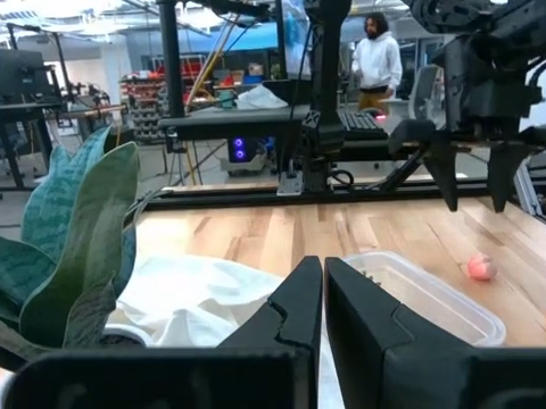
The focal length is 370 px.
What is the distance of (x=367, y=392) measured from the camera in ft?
0.209

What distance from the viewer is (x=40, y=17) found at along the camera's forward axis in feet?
13.872

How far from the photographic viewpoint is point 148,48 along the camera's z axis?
4.390 metres

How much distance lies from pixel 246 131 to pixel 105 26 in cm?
416.8

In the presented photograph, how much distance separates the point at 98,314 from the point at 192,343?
84 mm

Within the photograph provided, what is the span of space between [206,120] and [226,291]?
797 mm

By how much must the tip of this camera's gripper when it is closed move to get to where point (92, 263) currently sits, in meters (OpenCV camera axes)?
(-0.110, 0.011, 0.090)

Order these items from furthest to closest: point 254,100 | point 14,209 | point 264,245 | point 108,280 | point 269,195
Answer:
point 14,209, point 254,100, point 269,195, point 264,245, point 108,280

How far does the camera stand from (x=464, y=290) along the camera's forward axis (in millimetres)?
430

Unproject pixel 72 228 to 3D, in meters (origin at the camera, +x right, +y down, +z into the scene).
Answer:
(-0.094, 0.012, 0.176)

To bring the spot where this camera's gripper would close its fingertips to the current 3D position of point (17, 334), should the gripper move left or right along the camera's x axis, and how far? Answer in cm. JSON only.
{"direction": "left", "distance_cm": 14.9}

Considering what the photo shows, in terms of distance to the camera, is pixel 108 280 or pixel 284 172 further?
pixel 284 172

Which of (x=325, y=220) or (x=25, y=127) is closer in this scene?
(x=325, y=220)

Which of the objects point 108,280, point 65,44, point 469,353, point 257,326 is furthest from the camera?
point 65,44

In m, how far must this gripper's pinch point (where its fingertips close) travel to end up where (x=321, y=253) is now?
0.441

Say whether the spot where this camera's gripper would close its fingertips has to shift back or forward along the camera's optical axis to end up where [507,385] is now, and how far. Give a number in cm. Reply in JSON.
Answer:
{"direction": "back", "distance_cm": 7.4}

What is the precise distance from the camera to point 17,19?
420.2cm

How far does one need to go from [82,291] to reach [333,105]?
559 millimetres

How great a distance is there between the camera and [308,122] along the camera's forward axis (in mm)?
700

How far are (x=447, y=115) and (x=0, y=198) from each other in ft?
13.707

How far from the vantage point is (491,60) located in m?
0.371

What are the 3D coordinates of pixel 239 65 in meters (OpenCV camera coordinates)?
(-0.366, -1.536, 4.087)

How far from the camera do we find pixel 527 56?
34.2cm

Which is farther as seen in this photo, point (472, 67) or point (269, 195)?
point (269, 195)

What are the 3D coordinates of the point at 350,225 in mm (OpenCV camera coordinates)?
(133, 36, 623)

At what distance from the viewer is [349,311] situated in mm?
73

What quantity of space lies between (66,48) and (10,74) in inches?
39.57
